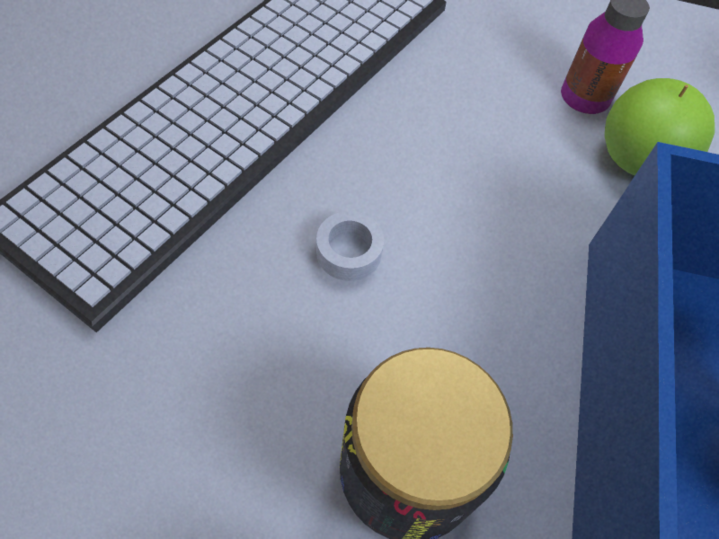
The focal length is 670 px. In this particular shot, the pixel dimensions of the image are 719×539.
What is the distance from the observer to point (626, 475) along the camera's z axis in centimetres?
34.7

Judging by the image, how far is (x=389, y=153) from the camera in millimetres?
552

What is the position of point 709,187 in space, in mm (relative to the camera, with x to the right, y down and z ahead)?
(223, -52, 426)

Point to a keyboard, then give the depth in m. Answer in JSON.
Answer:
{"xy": [194, 146], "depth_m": 0.522}

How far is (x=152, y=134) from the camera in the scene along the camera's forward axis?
1.737ft

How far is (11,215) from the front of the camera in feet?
1.577

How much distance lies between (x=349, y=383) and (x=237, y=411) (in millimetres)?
76

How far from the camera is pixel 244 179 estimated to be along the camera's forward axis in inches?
20.18

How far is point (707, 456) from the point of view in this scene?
43.6 centimetres

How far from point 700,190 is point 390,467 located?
0.900 ft

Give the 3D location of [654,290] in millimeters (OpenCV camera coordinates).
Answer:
(161, 12, 365)

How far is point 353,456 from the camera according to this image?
0.340 m

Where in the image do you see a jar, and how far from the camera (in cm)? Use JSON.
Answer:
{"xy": [423, 443], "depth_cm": 32.7}

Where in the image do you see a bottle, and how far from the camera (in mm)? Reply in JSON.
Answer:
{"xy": [605, 57], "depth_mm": 534}

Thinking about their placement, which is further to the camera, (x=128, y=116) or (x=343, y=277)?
(x=128, y=116)

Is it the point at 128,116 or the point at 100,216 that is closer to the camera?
the point at 100,216

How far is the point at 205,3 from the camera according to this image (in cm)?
63.0

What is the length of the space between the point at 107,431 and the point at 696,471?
378 millimetres

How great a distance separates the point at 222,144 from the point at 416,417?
29.1cm
